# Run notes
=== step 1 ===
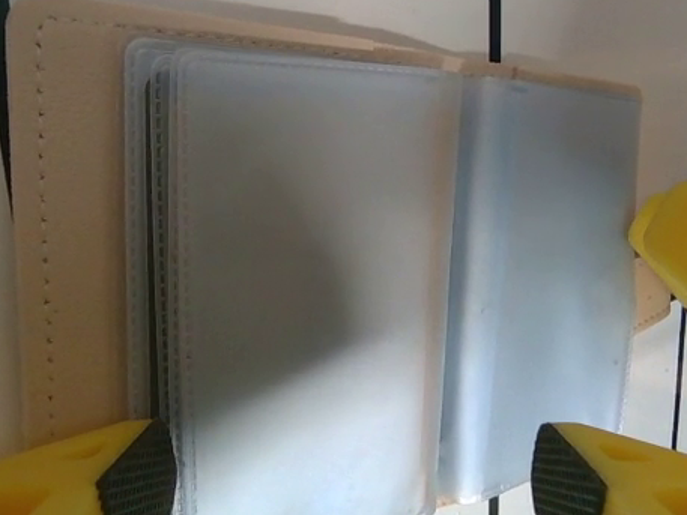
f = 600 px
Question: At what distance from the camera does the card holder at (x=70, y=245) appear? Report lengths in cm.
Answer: 9 cm.

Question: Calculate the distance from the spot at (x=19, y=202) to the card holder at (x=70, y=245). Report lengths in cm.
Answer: 1 cm.

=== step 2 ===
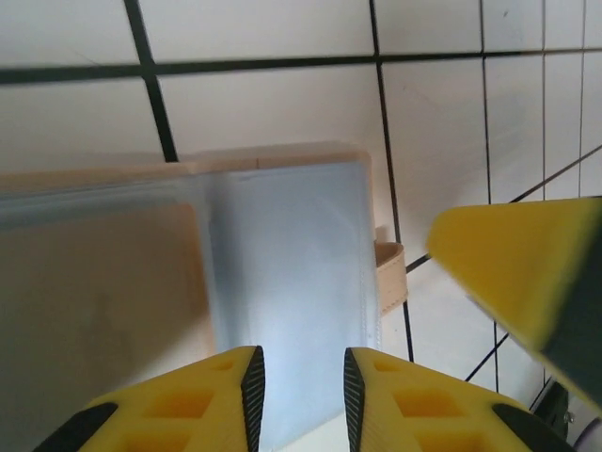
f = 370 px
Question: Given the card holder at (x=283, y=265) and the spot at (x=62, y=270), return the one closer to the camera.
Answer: The spot at (x=62, y=270).

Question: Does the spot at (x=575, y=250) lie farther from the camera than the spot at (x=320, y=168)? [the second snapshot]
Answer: No.

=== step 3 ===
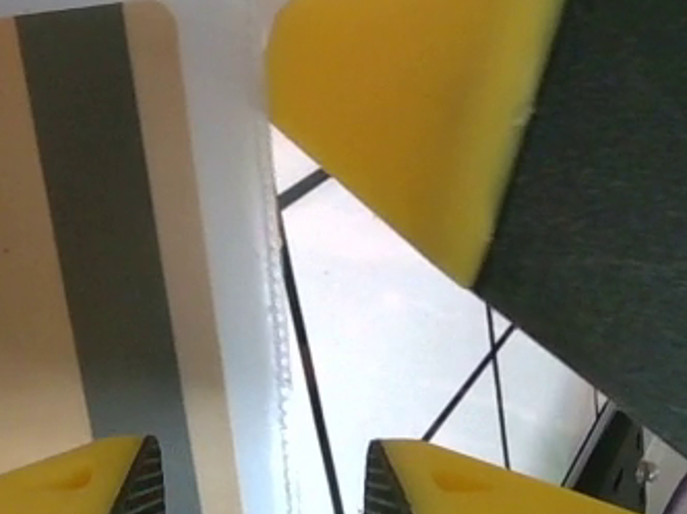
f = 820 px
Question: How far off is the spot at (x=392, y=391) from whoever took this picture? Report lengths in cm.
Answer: 25 cm.

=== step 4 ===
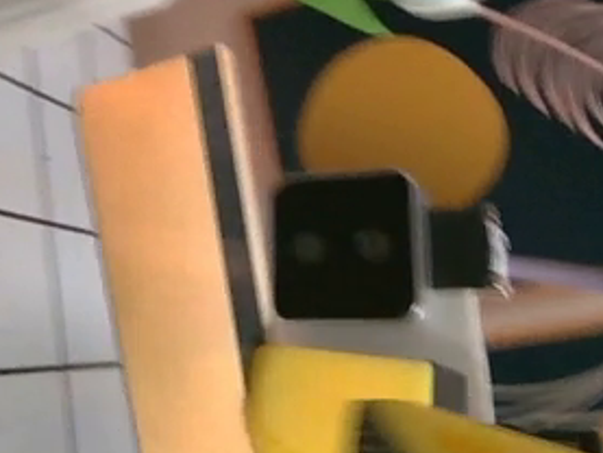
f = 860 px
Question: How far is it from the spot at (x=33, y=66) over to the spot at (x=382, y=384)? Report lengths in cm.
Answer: 52 cm.

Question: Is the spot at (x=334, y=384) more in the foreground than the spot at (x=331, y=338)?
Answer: Yes.

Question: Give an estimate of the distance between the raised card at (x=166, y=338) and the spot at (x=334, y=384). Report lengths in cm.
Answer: 3 cm.

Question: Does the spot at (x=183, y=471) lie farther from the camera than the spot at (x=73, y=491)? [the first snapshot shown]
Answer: Yes.

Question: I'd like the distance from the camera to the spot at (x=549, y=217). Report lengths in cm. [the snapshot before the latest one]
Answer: 8 cm.

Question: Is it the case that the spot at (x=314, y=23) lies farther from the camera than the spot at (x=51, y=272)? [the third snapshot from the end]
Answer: Yes.

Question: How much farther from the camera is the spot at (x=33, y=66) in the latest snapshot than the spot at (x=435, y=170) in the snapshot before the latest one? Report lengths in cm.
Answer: 53 cm.

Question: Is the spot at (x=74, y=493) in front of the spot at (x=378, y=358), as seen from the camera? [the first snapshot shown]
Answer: Yes.

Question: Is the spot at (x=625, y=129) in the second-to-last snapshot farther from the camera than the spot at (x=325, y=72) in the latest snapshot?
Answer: No.

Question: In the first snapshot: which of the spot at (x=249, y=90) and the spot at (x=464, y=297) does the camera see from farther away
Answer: The spot at (x=464, y=297).

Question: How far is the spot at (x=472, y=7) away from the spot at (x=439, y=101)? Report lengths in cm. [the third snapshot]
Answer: 1 cm.

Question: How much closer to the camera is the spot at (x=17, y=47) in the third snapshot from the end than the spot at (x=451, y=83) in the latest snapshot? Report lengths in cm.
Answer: 72 cm.

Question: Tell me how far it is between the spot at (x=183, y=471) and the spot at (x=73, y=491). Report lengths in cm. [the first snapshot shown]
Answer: 3 cm.

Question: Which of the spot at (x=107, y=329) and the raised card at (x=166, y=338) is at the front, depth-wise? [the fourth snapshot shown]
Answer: The raised card at (x=166, y=338).

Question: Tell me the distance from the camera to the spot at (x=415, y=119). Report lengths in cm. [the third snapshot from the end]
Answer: 18 cm.

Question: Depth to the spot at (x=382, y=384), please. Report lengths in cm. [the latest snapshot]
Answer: 16 cm.

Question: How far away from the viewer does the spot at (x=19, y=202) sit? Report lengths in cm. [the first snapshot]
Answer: 8 cm.

